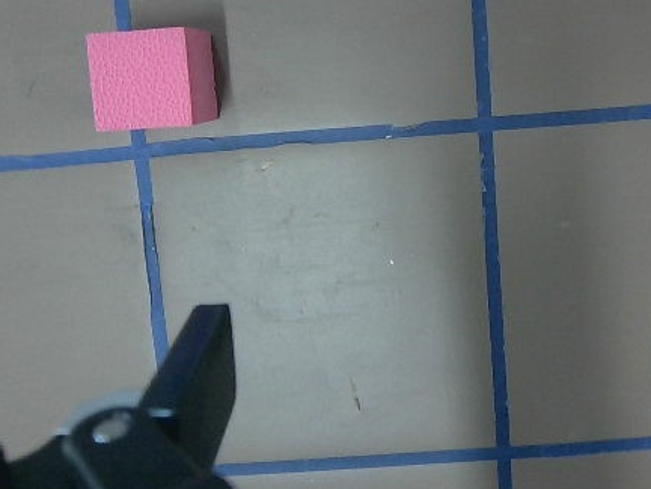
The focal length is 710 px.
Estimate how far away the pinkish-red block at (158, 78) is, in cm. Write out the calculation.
Physical size ≈ 7.5 cm
Opposite edges: (91, 83), (213, 74)
Apparent size = √((213 − 91)² + (83 − 74)²) = 122 px
Distance = focal length × physical size / apparent size = 710 × 7.5 / 122 = 43.6 cm
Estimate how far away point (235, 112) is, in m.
0.486
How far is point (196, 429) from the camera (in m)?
0.118
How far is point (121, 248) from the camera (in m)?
0.501
